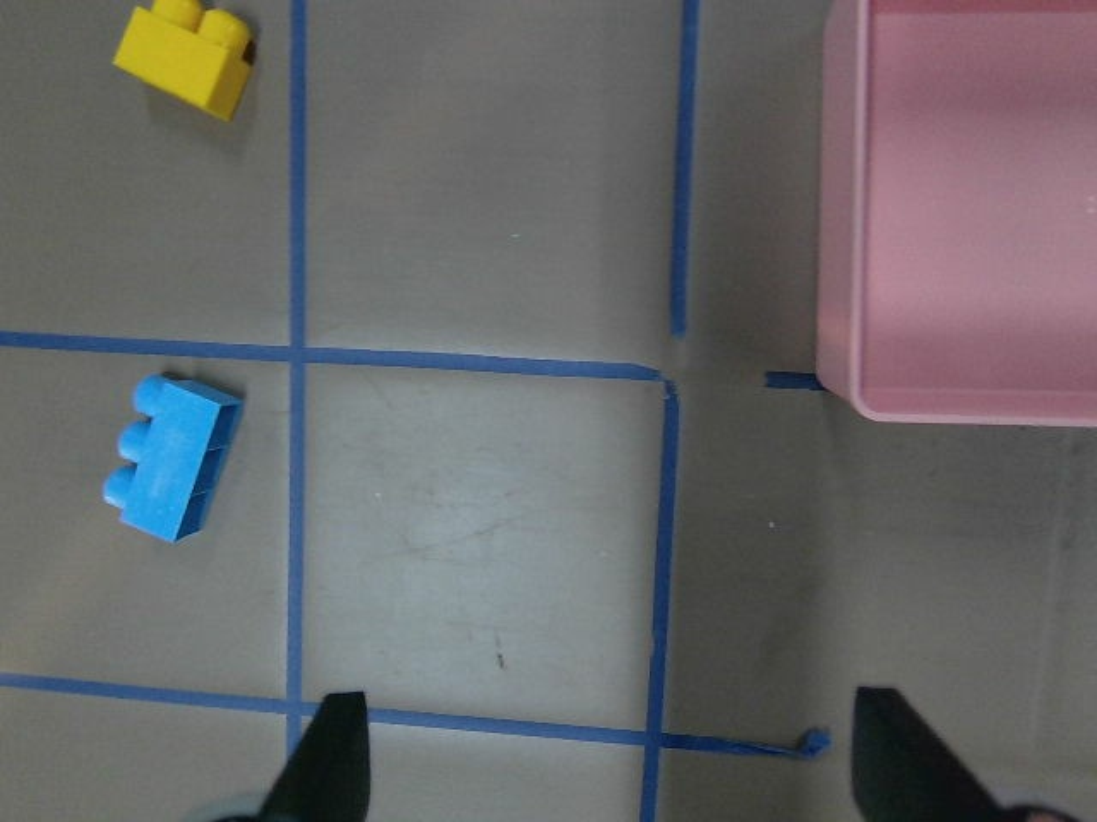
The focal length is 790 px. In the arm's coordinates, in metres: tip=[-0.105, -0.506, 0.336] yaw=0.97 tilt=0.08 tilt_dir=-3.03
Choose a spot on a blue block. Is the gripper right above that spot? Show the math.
Blue block: at (177, 449)
Where the gripper would land: (605, 475)
Offset right in the picture: about -0.263 m
Offset up in the picture: about 0.023 m
Picture right, in the arm's axes = (cos(yaw), sin(yaw)) = (cos(0.97), sin(0.97)) = (0.565, 0.825)
Picture up, in the arm's axes = (-sin(yaw), cos(yaw)) = (-0.825, 0.565)
Move = offset right * picture right + offset up * picture up = -0.263 * (0.565, 0.825) + 0.023 * (-0.825, 0.565) = (-0.168, -0.204) m
New position = tip + move = (-0.105, -0.506) + (-0.168, -0.204) = (-0.273, -0.710) m
Length of the move = sqrt((-0.168)^2 + (-0.204)^2) = 0.264 m
Lined up (within 0.02 m)? 0.264 >= 0.02, so no
